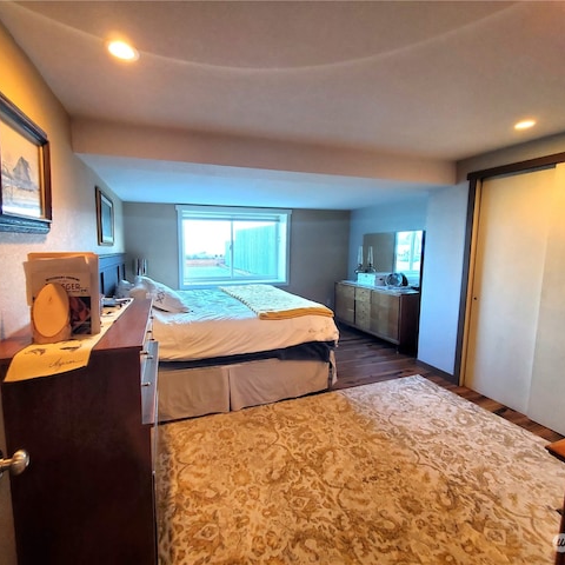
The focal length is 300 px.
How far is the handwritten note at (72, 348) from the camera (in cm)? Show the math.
Edges: (10, 362), (131, 303)
Physical size ~ 43.2 cm
Size in the image = sqrt((131 - 10)**2 + (362 - 303)**2) = 135 px
Distance from the camera = focal length * physical size / size in the image = 300 * 43.2 / 135 = 96.0 cm
